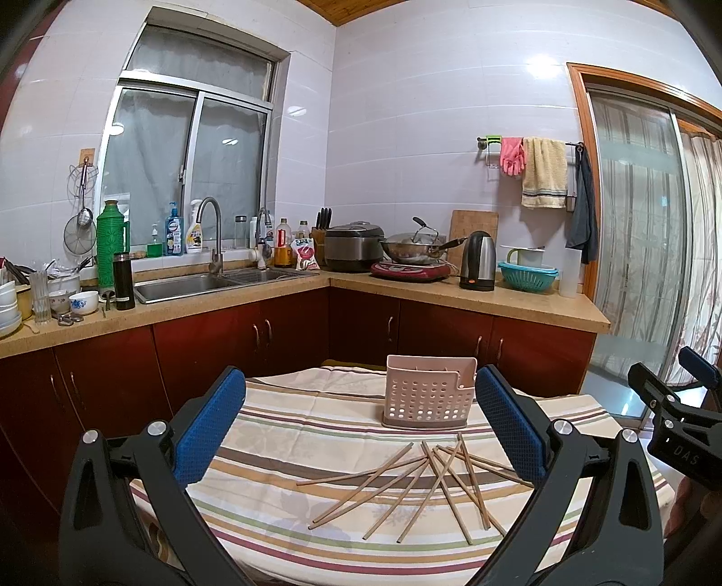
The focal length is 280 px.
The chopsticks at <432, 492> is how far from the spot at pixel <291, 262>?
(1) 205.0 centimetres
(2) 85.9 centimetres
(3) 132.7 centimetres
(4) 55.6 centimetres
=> 3
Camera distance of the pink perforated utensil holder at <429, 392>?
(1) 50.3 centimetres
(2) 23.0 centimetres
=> 1
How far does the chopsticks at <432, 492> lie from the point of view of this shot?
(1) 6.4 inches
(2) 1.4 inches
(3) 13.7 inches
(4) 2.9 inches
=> 3
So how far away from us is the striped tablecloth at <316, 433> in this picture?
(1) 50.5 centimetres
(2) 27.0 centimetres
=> 1
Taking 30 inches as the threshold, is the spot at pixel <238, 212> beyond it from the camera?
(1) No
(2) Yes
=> 2
